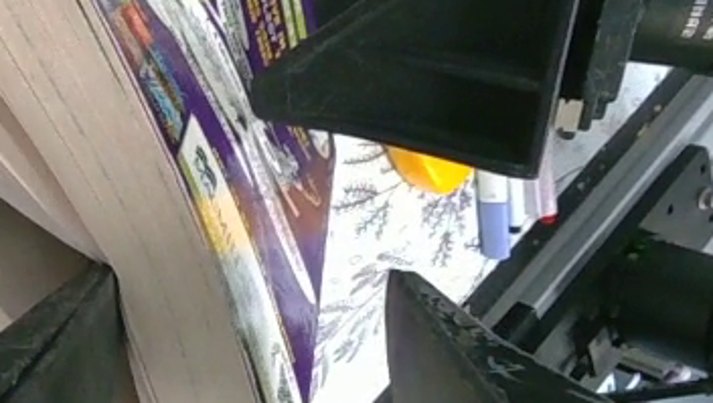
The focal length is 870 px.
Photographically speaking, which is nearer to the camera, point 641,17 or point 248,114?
point 248,114

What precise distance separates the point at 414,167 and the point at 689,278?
7.62 inches

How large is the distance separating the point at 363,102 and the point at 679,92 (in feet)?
1.220

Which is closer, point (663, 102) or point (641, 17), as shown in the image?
point (641, 17)

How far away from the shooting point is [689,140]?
552 mm

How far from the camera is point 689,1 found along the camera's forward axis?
0.243 m

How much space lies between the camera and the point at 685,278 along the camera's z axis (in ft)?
1.574

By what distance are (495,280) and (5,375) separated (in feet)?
1.275

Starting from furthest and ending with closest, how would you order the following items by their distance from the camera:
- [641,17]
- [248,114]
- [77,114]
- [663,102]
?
[663,102] > [641,17] > [248,114] > [77,114]

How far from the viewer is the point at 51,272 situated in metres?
0.141

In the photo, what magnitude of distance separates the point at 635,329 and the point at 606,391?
67mm

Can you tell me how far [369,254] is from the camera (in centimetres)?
37.9

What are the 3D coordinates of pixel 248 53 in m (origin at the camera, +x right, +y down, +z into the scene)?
(-0.034, -0.046, 0.267)

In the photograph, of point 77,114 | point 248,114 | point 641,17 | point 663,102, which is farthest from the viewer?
point 663,102

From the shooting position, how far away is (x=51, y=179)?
5.27 inches

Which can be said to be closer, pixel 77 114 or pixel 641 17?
pixel 77 114

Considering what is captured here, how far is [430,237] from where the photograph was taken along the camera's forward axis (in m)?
0.404

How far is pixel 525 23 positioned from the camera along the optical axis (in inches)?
8.76

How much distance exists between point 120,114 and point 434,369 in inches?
2.44

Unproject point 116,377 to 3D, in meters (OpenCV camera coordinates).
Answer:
(-0.038, 0.028, 0.136)

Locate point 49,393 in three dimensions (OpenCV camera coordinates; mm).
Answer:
(-33, 21, 91)

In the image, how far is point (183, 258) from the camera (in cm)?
13.8

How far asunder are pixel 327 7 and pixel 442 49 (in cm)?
8.9
